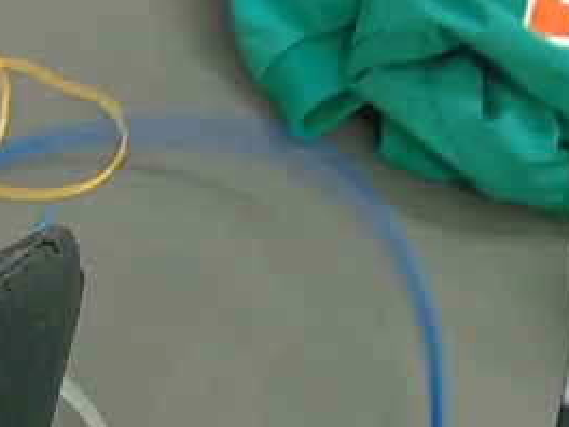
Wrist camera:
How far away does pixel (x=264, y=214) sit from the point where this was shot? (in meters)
0.452 meters

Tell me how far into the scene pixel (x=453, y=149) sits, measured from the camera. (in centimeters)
44.6 centimeters

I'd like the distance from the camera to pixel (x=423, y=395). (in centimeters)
41.9 centimeters

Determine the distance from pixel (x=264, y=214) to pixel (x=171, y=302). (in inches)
2.9 inches

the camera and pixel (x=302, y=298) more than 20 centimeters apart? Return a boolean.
true

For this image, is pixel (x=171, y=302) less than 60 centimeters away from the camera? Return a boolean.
true

